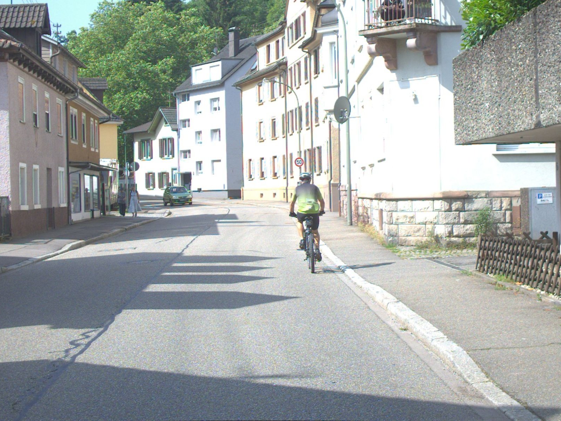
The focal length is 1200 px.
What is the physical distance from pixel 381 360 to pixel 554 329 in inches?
78.5

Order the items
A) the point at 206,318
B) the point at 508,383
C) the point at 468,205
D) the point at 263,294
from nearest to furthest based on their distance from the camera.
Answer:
the point at 508,383 → the point at 206,318 → the point at 263,294 → the point at 468,205

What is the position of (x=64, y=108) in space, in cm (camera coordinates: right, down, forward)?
(-802, -375, 4449)

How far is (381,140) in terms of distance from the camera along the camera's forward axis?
33254 millimetres

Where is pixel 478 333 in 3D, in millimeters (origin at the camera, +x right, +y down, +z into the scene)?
(1910, 1175, 11646)

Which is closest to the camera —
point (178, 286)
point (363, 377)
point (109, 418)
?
point (109, 418)

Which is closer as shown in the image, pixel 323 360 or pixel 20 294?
pixel 323 360

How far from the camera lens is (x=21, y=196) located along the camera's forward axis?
35.6m

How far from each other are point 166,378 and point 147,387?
1.36 feet

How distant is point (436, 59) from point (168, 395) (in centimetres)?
1835

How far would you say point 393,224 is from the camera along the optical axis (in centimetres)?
2907

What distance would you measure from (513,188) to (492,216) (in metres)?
0.78

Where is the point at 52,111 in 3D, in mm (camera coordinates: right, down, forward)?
(-7858, -3393, 41276)

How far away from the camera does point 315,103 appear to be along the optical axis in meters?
75.9

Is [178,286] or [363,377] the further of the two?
[178,286]

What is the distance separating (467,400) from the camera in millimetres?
8715

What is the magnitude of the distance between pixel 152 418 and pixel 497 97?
9206 mm

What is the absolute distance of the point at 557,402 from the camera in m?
8.32

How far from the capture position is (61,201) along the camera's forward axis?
43755 millimetres

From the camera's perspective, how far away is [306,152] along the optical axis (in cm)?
7985

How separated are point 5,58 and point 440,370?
27.8 m

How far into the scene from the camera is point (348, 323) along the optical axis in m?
13.5

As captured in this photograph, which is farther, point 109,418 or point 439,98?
point 439,98
